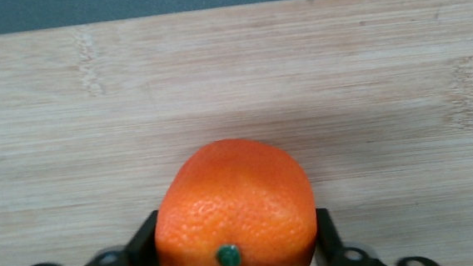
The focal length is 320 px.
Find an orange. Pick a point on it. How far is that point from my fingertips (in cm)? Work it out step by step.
Where the fingertips would meet: at (241, 236), depth ~ 16.4 cm
Orange: at (236, 228), depth ~ 11.4 cm
Forward = object depth - fingertip depth = 11.4 - 16.4 = -5.0 cm
Right of the fingertips ~ 0.1 cm
Down from the fingertips ~ -2.2 cm
Total distance = sqrt(forward**2 + right**2 + down**2) = sqrt((-5.0)**2 + 0.1**2 + (-2.2)**2) = 5.5 cm
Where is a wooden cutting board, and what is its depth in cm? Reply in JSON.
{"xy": [390, 90], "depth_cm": 16.0}
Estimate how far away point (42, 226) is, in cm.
17.5
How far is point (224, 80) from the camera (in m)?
0.159
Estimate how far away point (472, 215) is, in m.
0.173
